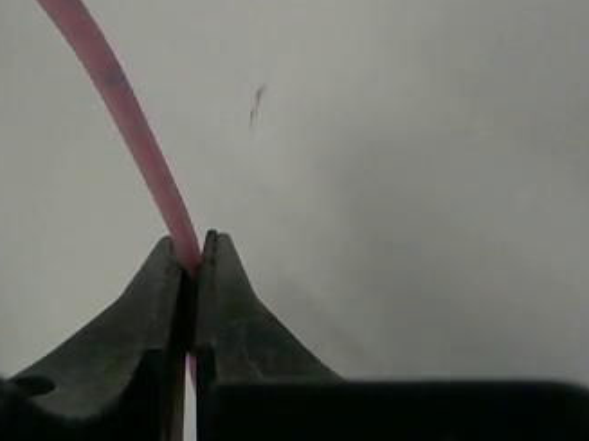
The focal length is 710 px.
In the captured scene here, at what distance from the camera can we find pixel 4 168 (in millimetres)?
284

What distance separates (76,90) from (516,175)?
16.7 centimetres

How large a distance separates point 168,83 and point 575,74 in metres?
0.129

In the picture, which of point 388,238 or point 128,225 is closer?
point 388,238

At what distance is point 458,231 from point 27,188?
17.4cm

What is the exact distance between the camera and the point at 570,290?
166mm

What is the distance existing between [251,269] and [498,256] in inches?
2.84

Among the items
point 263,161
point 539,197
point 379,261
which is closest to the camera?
point 539,197

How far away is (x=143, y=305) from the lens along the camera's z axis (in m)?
0.103

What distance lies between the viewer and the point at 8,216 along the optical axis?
0.279 meters

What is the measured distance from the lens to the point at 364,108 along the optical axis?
0.197 meters

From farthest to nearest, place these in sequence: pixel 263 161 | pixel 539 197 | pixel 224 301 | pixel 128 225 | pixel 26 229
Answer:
pixel 26 229
pixel 128 225
pixel 263 161
pixel 539 197
pixel 224 301

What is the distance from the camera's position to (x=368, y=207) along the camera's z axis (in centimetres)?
19.4

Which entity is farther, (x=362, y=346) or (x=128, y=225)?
(x=128, y=225)

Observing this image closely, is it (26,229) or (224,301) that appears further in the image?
(26,229)

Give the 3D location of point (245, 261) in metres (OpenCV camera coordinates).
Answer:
(-0.015, 0.012, 0.214)

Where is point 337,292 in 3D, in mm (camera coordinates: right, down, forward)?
(11, 19, 197)

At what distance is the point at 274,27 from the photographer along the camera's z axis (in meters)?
0.216

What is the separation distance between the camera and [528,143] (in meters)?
0.173

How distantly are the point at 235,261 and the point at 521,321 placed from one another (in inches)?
3.05

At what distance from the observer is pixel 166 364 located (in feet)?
0.281

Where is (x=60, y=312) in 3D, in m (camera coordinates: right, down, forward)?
(-0.086, 0.034, 0.257)
